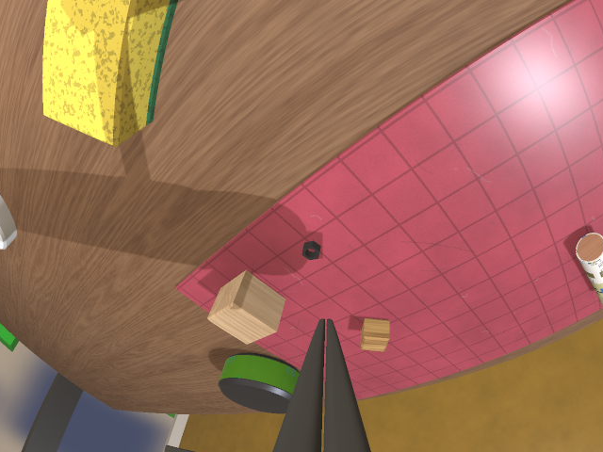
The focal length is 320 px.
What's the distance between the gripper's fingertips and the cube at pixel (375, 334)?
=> About 2.9 in
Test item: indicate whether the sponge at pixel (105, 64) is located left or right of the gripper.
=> Left
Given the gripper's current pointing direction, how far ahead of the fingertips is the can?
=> About 1.1 in
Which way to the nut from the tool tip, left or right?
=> Left
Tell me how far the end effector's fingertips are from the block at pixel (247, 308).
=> About 2.4 in
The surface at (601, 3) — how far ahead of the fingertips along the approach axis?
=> About 1.4 in
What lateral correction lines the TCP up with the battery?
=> Right: 6.4 in
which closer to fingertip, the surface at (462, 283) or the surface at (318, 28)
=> The surface at (462, 283)
